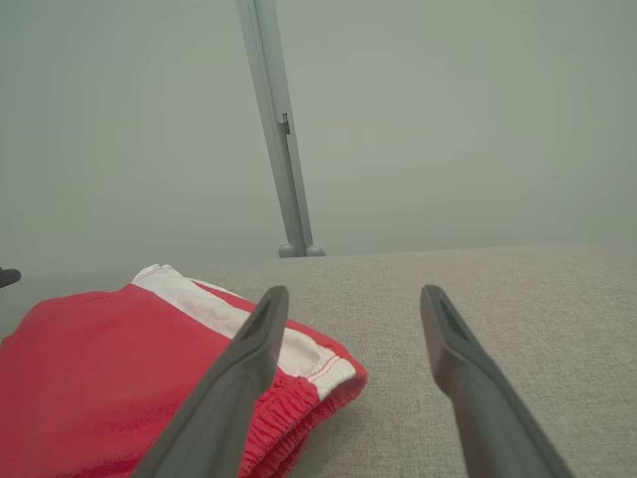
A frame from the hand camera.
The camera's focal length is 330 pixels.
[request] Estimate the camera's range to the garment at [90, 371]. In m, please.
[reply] 0.208 metres
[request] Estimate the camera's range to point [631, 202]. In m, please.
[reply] 0.555 metres
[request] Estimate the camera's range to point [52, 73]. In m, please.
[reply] 0.658 metres
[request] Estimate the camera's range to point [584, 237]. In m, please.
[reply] 0.595 metres
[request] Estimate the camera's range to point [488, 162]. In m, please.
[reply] 0.577 metres
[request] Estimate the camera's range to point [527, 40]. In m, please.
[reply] 0.491 metres
